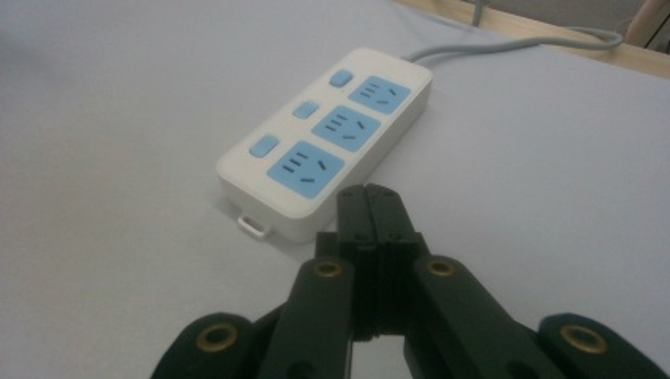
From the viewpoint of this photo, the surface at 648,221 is 21.0 cm away.
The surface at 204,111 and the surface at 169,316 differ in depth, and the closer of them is the surface at 169,316.
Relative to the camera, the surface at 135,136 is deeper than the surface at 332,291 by 19.2 cm.
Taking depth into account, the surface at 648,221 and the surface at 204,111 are 31.6 cm apart.
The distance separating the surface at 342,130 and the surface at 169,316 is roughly 14.2 cm.
